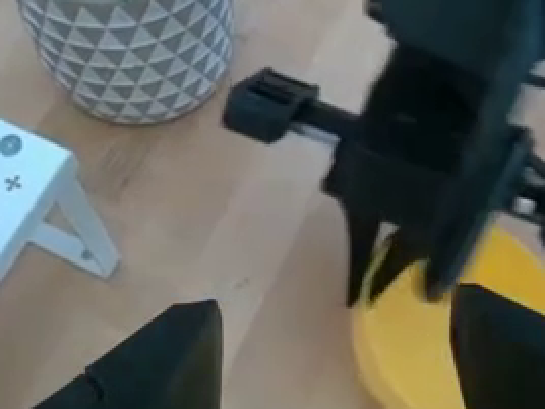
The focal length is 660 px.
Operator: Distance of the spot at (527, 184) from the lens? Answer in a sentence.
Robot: I'd say 283 mm.
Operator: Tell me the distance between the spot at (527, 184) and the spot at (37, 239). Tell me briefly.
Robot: About 276 mm apart.
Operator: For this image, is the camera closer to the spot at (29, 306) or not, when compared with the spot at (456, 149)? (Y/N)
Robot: N
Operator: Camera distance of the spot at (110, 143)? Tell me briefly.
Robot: Around 429 mm.
